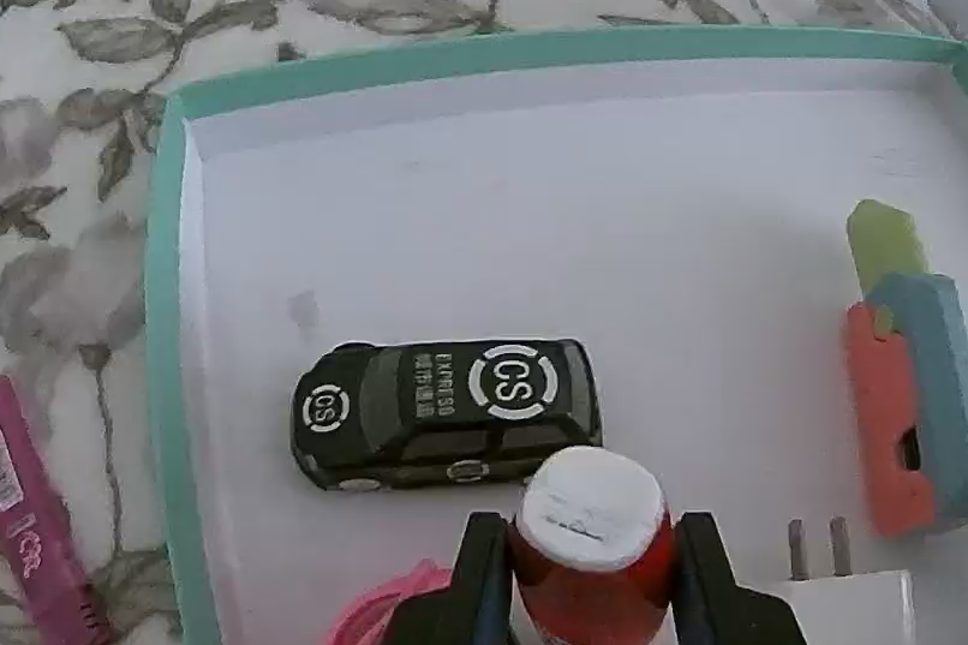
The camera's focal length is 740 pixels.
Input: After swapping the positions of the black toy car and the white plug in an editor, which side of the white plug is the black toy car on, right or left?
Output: right
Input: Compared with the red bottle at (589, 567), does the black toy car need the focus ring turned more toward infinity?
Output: yes
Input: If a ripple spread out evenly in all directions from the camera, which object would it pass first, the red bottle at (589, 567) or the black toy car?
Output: the red bottle
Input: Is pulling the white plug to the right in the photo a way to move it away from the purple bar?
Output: yes
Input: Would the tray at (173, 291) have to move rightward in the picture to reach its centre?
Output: yes
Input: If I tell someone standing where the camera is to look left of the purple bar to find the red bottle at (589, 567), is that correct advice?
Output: no
